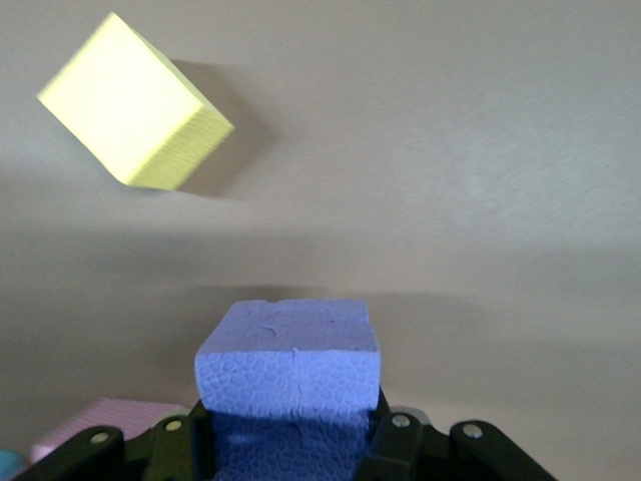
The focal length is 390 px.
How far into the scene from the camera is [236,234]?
258 millimetres

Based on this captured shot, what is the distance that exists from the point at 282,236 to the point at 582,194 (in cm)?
19.2

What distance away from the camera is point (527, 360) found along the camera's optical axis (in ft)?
0.82

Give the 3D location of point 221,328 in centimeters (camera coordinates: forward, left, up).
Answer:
(14.2, 3.7, -3.2)

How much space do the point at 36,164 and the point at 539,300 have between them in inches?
13.67

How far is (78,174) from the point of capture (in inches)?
10.28

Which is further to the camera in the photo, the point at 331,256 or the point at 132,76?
the point at 331,256

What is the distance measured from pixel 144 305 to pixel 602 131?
1.036 feet

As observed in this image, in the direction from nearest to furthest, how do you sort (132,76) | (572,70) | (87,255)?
(132,76)
(572,70)
(87,255)

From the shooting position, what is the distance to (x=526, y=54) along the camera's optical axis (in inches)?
9.38

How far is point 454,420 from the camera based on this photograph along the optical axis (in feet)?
0.84

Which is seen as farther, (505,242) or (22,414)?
(22,414)

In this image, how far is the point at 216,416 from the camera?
4.84 inches

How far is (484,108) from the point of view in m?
0.24

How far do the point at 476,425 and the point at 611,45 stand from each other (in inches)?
9.88

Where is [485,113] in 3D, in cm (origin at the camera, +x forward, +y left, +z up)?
(24.2, -10.2, 8.1)

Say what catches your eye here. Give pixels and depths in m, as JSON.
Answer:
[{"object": "purple block", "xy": [288, 381], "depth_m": 0.120}]

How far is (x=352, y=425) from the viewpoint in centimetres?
12.0
